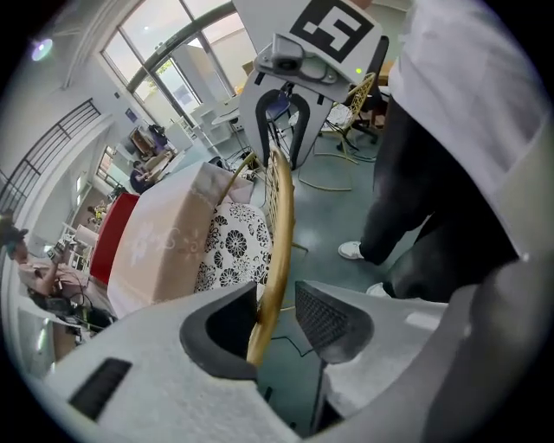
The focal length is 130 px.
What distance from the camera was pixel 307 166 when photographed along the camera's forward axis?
3.933 ft

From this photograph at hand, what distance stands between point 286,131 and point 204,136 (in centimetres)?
175.8

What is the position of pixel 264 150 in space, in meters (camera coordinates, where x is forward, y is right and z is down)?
(0.150, -0.015, -0.085)

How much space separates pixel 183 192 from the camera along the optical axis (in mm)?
352

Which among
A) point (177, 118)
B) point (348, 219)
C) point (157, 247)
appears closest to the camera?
point (157, 247)

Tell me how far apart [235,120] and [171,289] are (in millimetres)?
2762

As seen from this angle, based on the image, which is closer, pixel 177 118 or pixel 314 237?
pixel 314 237

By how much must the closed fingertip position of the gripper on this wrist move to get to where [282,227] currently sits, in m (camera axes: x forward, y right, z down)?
(0.006, -0.003, -0.045)

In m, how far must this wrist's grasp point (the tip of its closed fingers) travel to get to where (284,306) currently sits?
0.781

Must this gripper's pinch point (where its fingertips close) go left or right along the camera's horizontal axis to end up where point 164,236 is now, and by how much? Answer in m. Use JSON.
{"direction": "left", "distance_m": 0.308}

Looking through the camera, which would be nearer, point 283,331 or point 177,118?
point 283,331

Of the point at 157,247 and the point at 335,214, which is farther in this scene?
the point at 335,214

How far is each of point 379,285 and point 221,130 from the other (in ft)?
9.994

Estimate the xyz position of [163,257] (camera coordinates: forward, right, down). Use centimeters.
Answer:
(25.5, -28.0, 9.5)

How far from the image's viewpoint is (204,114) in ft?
5.784

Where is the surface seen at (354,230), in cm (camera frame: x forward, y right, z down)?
(79.4, 51.7, 7.9)

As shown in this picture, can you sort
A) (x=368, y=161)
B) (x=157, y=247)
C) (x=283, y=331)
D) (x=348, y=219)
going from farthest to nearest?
(x=368, y=161) > (x=348, y=219) > (x=283, y=331) > (x=157, y=247)

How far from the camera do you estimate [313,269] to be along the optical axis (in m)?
0.772

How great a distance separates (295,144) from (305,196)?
0.927 meters

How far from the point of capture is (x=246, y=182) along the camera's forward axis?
538 millimetres

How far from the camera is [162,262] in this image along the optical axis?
0.249m

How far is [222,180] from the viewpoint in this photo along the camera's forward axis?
48.2 centimetres

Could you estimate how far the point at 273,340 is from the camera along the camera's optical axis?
61.7 centimetres

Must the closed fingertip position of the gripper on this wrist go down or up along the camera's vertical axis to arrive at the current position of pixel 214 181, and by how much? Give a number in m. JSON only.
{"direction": "up", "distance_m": 0.193}

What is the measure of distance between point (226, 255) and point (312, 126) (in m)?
0.445

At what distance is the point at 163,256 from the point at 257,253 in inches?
10.05

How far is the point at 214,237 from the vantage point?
47.9 centimetres
